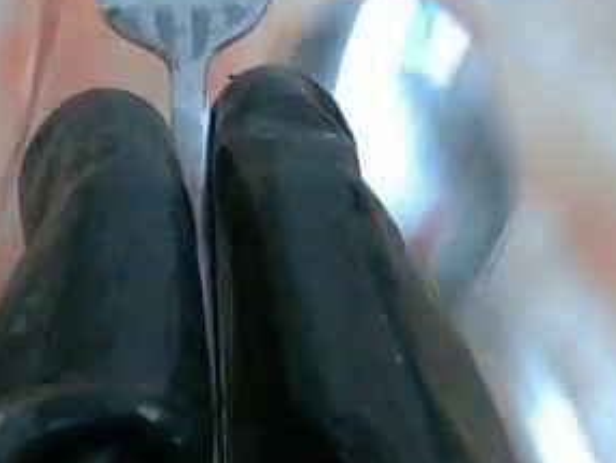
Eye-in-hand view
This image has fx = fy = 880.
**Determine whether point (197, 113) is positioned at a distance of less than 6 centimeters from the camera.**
No

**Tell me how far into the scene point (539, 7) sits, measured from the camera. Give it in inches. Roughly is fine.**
That's 8 inches.

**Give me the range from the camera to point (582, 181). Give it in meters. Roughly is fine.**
About 0.16 meters.

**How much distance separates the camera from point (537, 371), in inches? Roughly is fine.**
Approximately 5 inches.

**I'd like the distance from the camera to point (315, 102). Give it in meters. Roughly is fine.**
About 0.09 meters from the camera.

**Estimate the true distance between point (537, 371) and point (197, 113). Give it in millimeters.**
64 millimeters

